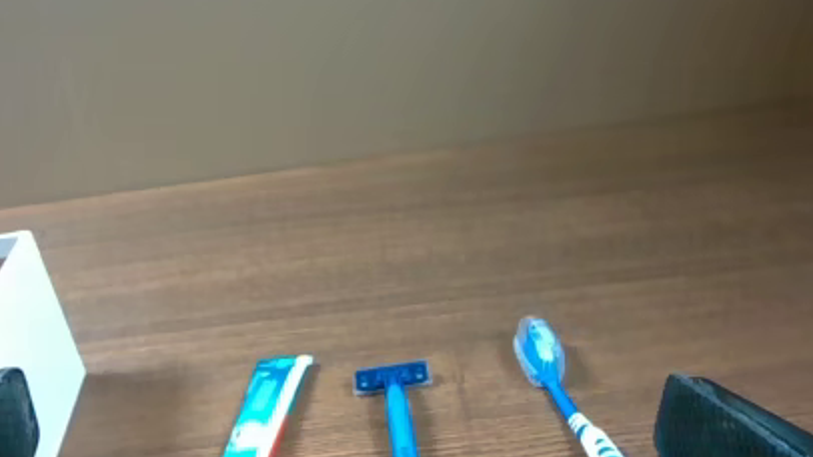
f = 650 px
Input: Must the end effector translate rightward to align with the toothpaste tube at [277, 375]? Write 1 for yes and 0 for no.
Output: 0
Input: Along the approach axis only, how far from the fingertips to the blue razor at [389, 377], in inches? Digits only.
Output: 7.9
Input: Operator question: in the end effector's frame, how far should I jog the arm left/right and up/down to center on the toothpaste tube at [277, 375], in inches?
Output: 1.9 left and 7.2 down
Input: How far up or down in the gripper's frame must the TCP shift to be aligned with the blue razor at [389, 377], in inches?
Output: 7.1 down
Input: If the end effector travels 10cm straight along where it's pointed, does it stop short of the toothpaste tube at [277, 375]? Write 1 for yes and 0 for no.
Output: 1
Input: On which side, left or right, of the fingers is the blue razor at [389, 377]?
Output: right
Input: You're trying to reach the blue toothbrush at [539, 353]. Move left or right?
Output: right
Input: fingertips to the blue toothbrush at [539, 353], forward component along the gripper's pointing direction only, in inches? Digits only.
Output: 7.8
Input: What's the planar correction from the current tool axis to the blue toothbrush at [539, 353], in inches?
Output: 3.6 right and 6.3 down
